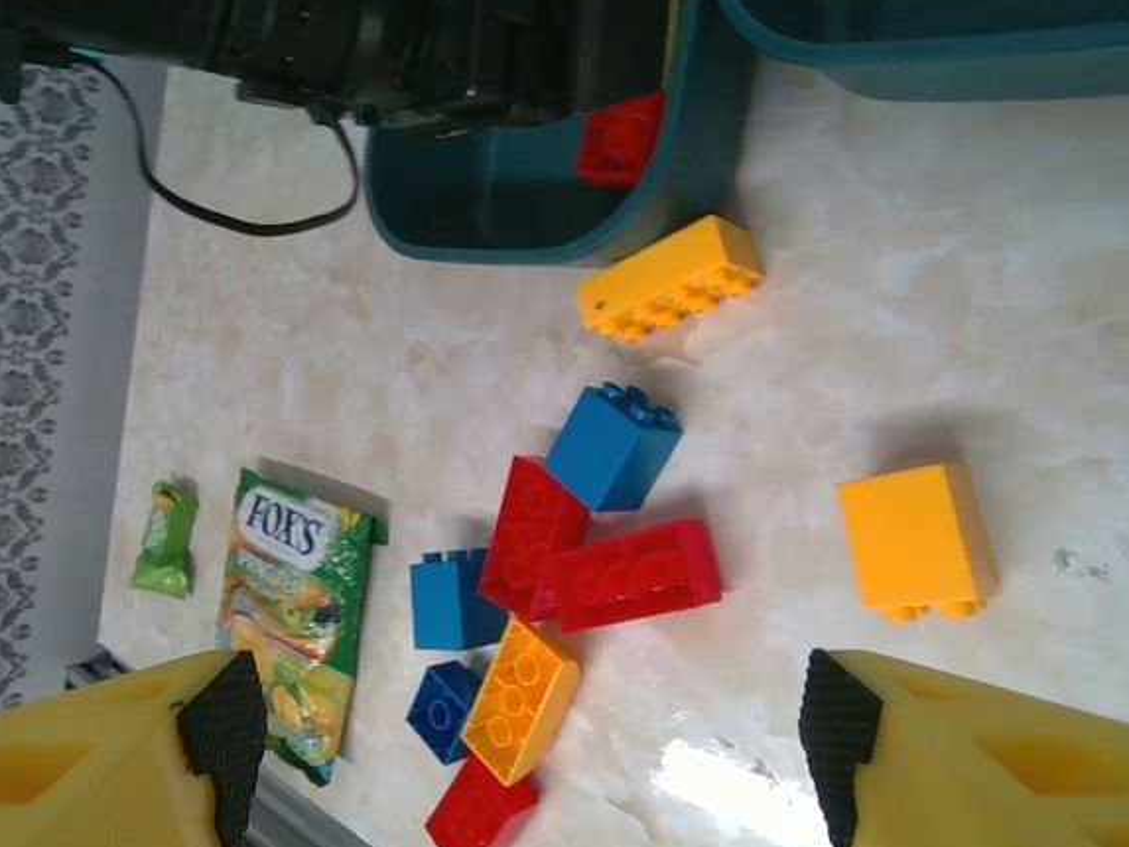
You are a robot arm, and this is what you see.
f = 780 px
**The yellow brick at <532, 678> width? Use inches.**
About 1.4 inches.

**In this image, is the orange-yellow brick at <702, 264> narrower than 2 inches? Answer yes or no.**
Yes.

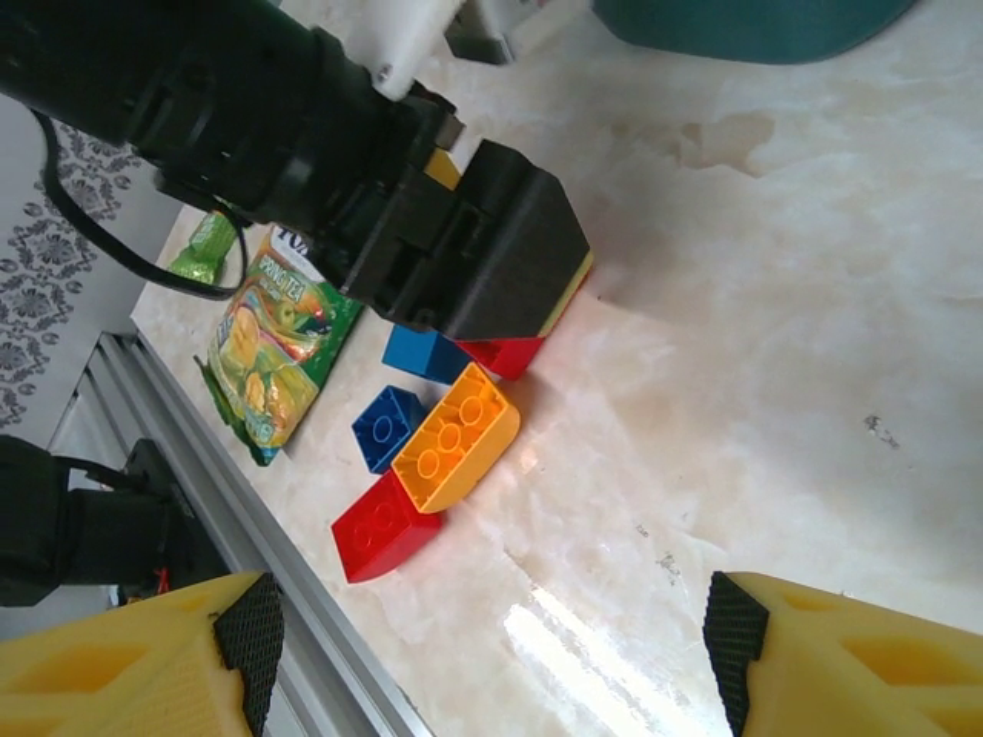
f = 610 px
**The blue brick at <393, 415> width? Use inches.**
About 1.5 inches.

